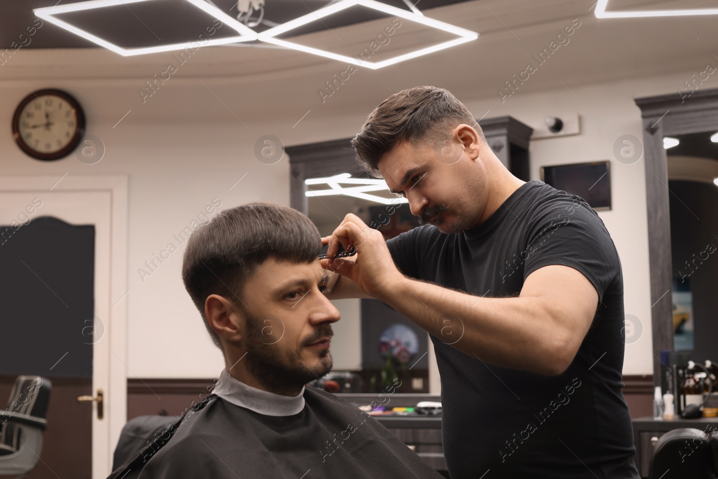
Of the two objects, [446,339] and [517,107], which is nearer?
[446,339]

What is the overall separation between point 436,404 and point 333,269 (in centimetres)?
215

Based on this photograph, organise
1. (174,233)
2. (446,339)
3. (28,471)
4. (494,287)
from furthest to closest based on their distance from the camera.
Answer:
1. (174,233)
2. (28,471)
3. (494,287)
4. (446,339)

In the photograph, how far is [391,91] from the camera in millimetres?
4305

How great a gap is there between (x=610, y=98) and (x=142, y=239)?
3.25 metres

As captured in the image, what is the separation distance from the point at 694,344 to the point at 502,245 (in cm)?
231

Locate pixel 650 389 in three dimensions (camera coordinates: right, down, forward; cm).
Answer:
(158, 82, 353)

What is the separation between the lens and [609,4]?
11.4ft

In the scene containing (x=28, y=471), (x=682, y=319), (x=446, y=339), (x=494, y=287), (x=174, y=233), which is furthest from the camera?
(x=174, y=233)

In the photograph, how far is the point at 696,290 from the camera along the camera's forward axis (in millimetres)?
3301

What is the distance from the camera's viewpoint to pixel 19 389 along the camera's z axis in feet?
14.3

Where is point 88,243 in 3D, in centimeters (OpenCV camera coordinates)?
(-195, 3, 469)

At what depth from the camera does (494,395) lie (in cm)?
145

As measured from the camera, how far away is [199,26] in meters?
4.05

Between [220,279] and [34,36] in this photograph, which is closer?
[220,279]

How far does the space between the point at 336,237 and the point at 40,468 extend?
13.4 feet

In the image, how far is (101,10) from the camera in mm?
3842

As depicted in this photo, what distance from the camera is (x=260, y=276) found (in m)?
1.48

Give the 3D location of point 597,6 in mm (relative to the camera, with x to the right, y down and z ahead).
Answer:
(1127, -1100, 3076)

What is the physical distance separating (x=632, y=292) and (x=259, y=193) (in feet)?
8.22

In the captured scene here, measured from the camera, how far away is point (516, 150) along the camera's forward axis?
3861 millimetres

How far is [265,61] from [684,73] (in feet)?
8.56
